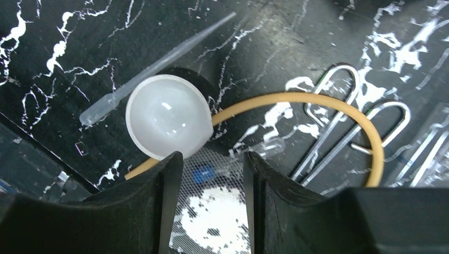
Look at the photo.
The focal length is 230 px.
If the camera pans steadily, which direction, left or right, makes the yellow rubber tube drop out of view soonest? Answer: left
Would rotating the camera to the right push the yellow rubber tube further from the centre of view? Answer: no
